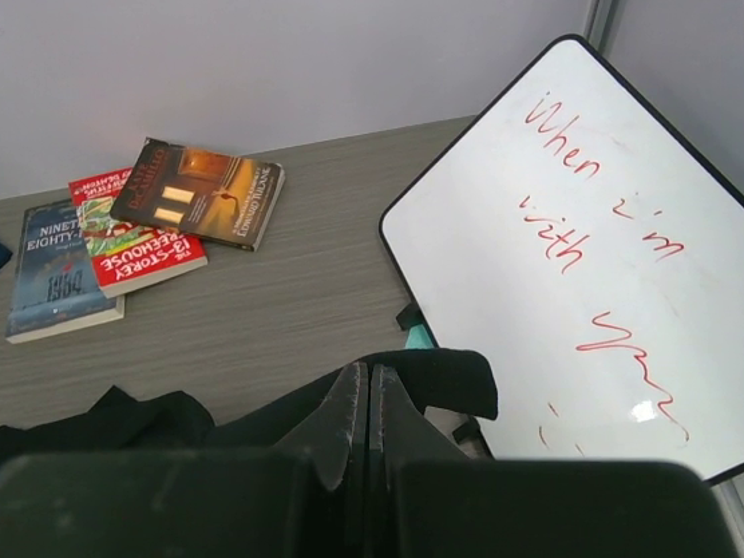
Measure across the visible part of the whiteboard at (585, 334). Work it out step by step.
Actual size ≈ 29.4 cm
Opposite edges: (484, 436), (732, 188)
Size in the image = √((732 - 484)² + (436 - 188)²) = 351 px
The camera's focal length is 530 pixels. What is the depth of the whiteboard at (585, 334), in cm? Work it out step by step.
Distance from the camera = focal length × actual size / size in the image = 530 × 29.4 / 351 = 44.4 cm
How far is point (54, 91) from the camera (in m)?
0.636
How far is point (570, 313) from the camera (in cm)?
46.7
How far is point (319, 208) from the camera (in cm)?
70.2
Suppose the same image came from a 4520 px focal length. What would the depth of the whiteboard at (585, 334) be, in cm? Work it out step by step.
Distance from the camera = focal length × actual size / size in the image = 4520 × 29.4 / 351 = 378.6 cm
